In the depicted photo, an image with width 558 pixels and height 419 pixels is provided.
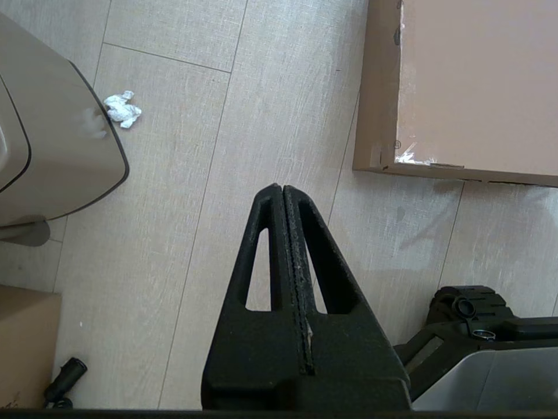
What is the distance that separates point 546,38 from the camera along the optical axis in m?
0.451

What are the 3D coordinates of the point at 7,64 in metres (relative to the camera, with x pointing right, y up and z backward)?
(-0.240, 0.128, -0.315)

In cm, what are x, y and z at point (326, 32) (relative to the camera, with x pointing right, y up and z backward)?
(7.2, 27.6, -59.7)

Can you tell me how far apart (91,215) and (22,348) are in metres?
0.214

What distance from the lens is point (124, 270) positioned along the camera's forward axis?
23.29 inches

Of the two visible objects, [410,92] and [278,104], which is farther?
[278,104]

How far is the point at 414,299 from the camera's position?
0.621 m

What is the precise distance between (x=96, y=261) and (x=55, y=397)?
224 millimetres

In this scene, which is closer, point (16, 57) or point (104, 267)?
point (16, 57)

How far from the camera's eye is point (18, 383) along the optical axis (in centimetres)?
48.0

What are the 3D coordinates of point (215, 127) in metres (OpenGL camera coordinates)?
(-0.102, 0.130, -0.596)

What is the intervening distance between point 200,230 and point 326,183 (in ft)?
0.710

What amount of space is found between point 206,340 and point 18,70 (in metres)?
0.454

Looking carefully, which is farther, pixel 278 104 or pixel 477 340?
pixel 278 104

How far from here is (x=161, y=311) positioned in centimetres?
59.9

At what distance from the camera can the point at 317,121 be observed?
608mm

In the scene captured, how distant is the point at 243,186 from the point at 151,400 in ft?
1.257

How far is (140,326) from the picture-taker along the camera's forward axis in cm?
59.6

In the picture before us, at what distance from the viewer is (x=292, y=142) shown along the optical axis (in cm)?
60.7

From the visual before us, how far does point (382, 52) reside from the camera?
501mm

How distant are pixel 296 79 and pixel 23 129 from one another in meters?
0.410
